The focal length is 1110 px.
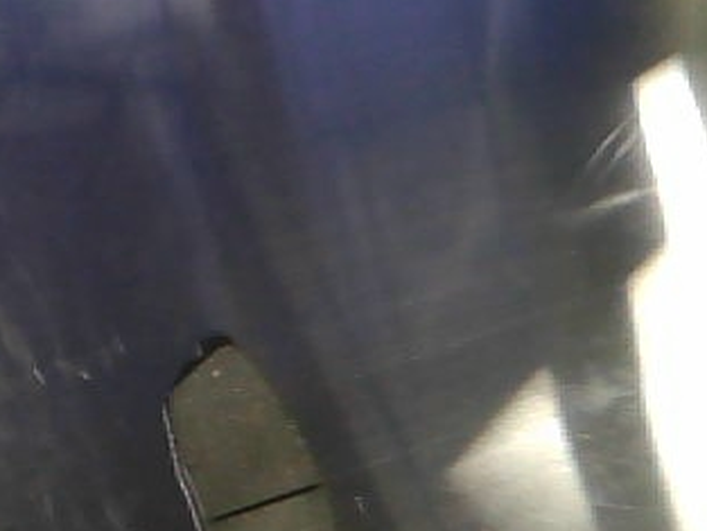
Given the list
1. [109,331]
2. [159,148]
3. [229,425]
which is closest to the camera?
[229,425]

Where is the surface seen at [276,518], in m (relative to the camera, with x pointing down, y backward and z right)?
(0.067, -0.293, -0.020)

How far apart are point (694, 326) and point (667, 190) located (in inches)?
2.07

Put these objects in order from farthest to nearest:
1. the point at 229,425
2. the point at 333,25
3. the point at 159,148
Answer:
the point at 333,25
the point at 159,148
the point at 229,425

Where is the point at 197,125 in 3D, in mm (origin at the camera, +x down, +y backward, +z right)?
(-46, -376, -51)

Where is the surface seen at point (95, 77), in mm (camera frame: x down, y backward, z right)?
(-63, -384, -86)

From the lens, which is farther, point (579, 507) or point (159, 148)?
point (159, 148)

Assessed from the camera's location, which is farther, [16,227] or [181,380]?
[16,227]

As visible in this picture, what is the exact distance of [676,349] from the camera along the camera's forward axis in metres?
0.339

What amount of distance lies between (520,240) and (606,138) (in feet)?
0.179

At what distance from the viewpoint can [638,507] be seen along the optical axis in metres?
0.311

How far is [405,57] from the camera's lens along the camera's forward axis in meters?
0.398

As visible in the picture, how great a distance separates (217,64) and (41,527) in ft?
0.555

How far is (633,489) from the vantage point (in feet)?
1.030

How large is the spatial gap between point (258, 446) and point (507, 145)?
141 millimetres

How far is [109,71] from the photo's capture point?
0.386m

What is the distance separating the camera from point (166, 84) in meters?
0.385

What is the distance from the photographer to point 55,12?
399mm

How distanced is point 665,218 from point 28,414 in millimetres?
209

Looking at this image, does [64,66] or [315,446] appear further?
[64,66]

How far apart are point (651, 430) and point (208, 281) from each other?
5.57 inches

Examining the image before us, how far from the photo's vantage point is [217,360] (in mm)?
318

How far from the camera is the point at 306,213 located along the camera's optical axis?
0.360m
